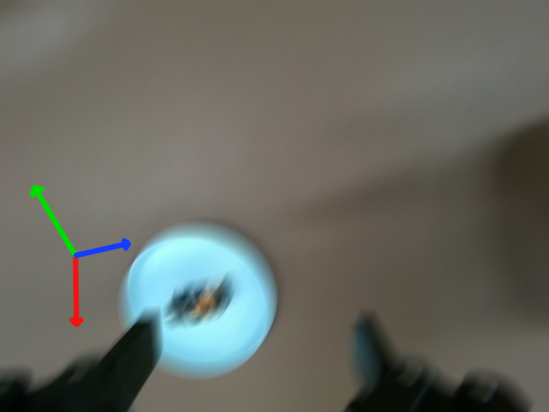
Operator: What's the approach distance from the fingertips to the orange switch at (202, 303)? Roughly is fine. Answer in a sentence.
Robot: Moving straight along its axis, the tool tip reaches the level of the orange switch at (202, 303) after 9 inches.
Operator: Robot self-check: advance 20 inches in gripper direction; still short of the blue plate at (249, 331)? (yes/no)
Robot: No
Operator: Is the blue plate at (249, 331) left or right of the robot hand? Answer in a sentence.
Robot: The blue plate at (249, 331) is positioned to the gripper's left.
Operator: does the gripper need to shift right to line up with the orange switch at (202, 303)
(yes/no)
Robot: No
